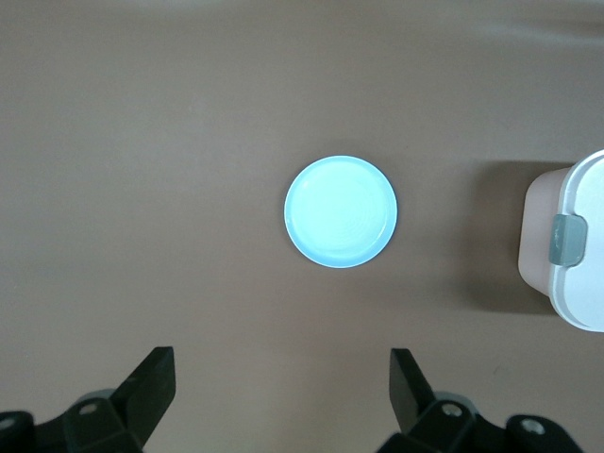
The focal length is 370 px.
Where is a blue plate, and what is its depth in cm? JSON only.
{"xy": [341, 202], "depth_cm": 61.3}
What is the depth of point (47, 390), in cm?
68.1
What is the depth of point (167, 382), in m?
0.145
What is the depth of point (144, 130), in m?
0.619
